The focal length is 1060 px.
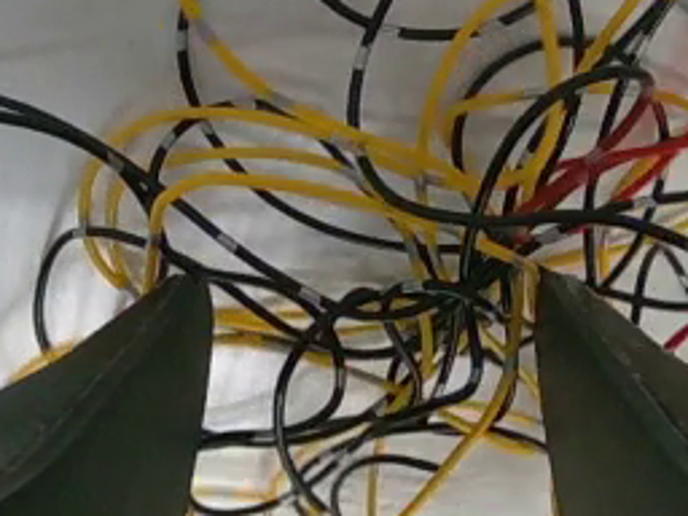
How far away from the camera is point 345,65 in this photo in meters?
0.146

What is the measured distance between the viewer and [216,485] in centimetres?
20.5

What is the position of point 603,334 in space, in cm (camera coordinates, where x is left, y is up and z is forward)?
(-2.8, -0.8, 11.5)

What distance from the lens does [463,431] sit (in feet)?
0.633

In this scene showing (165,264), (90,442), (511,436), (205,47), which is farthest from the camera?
(511,436)

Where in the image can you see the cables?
(509,197)

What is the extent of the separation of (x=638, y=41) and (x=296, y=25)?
0.163 ft

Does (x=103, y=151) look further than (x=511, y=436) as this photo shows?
No

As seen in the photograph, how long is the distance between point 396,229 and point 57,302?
0.055 m

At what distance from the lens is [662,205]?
0.552 feet

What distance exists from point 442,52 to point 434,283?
0.040 meters

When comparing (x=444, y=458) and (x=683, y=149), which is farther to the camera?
(x=444, y=458)

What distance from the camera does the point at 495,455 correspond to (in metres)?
0.200

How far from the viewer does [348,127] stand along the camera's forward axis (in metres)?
0.152

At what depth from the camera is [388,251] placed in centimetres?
17.8

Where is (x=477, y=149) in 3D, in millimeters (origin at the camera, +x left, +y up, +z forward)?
(-20, 17, 160)

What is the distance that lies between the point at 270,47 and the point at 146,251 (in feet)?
0.145

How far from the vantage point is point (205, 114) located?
150 mm
